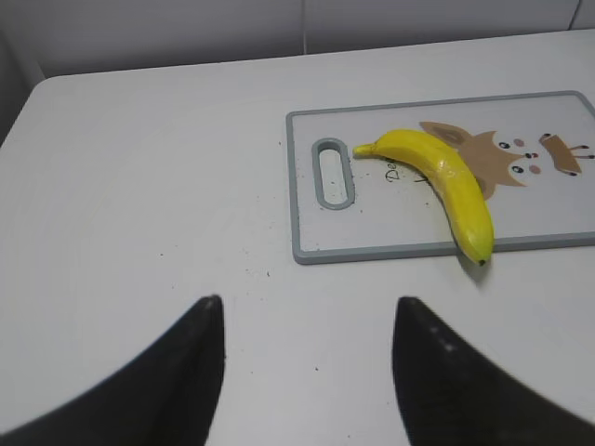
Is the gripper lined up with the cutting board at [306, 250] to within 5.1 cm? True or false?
False.
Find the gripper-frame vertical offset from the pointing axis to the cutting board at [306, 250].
11.4 cm down.
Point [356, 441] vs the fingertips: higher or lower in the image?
Lower.
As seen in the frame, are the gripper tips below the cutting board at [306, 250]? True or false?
True.
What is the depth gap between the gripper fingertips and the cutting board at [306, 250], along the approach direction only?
About 28.7 cm.
